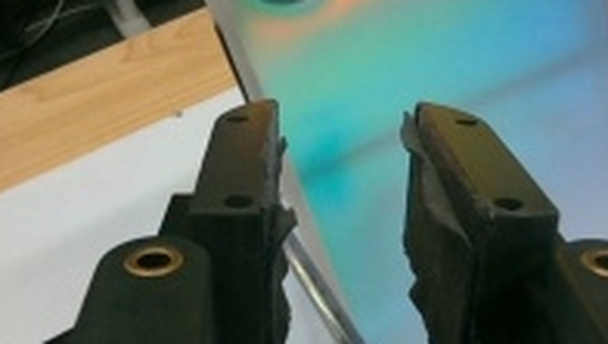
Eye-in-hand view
Input: Now determine: the spot at column 94, row 63 or the spot at column 274, row 57, which is farther from the camera? Reply in plain English.
Output: The spot at column 94, row 63 is farther.
Input: Would you say the spot at column 1, row 181 or the case at column 435, row 51 is farther from the camera? Reply in plain English.
Output: The farther one is the spot at column 1, row 181.
Input: Checking: how far is the spot at column 550, row 54 from my camera right now? [metres] Reply in plain English.
Output: Close to 0.130m.
Input: More than 0.3m between the camera and the spot at column 581, row 4?
Output: no
Input: Next, the distance between the spot at column 94, row 63 and the case at column 435, row 51. [metres] Reply in plain English.
Output: ~0.255m
Input: Work out how far the spot at column 438, row 32 is from the camera's viewpoint. [metres] Reply in plain English.
Output: Around 0.122m.
Input: Tell me the distance from the camera to the spot at column 516, row 63. [metres] Reply in plain English.
Output: Looks like 0.128m.
